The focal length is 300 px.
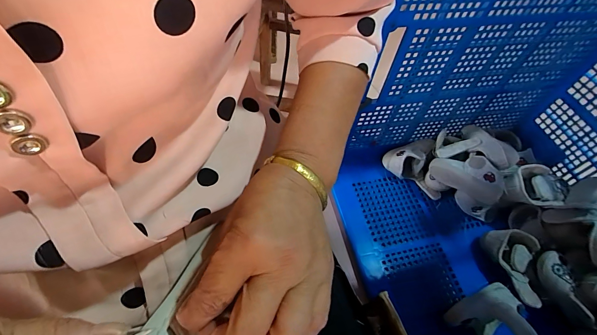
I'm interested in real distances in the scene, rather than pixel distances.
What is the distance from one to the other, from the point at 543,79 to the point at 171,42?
2.742 feet

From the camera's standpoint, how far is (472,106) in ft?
2.274

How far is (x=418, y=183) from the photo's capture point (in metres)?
0.758

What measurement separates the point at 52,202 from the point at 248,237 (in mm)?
114

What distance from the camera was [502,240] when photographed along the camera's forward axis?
63.5cm

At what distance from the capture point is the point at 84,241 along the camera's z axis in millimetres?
171

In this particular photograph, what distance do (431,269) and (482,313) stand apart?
0.136 metres

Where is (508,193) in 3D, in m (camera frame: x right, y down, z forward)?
(0.468, 0.058, 0.658)

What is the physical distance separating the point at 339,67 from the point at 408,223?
566 mm

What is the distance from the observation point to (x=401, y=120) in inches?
26.90

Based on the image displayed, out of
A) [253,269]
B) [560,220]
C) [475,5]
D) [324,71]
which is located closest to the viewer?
[253,269]

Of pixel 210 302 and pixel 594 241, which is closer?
pixel 210 302

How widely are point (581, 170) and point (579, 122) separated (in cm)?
10.9

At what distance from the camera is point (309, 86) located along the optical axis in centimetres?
23.8

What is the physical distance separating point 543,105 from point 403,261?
0.526 meters

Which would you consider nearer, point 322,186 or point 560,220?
point 322,186

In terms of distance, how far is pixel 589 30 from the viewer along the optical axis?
59.3 cm

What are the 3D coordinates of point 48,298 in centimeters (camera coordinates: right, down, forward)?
(-17.4, 9.2, 20.6)

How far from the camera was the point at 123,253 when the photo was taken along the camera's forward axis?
0.571ft

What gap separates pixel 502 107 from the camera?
72.5 centimetres

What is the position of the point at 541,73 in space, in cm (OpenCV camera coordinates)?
(54.1, -21.0, 65.7)

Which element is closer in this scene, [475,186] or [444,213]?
[475,186]

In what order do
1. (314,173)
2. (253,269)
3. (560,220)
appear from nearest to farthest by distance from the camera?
(253,269) → (314,173) → (560,220)
